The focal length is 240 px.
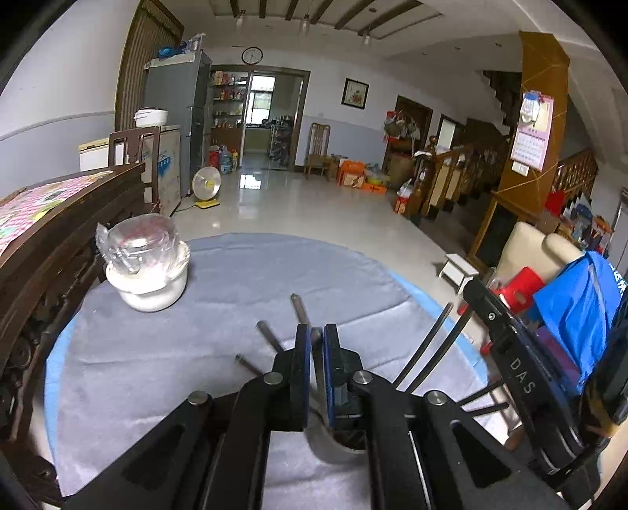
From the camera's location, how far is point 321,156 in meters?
4.007

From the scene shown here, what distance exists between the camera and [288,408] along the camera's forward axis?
0.068 meters

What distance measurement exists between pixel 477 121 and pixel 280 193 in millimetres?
4700

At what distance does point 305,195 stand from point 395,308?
2.822m

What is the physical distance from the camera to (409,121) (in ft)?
12.879

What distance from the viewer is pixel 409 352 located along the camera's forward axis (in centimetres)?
43.4

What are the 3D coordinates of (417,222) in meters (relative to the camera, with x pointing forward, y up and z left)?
(2.898, 0.618, -1.368)

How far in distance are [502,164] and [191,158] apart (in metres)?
4.288

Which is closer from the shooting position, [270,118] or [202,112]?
[202,112]

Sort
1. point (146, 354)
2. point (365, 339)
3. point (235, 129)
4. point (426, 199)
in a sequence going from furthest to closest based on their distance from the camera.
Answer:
point (235, 129)
point (426, 199)
point (365, 339)
point (146, 354)

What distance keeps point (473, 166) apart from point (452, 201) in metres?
0.632

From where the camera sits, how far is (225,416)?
0.061 meters

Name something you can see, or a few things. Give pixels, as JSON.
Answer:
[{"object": "steel holder cup", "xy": [333, 447]}, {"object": "thin metal utensil", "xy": [316, 365]}]

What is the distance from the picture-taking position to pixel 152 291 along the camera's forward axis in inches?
14.22

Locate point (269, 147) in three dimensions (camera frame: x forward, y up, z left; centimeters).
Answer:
(424.9, 239.7, 83.5)

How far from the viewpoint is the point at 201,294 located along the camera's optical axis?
1.584 feet

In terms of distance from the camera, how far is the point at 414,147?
13.989 ft

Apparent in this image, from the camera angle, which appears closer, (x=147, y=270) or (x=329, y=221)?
(x=147, y=270)
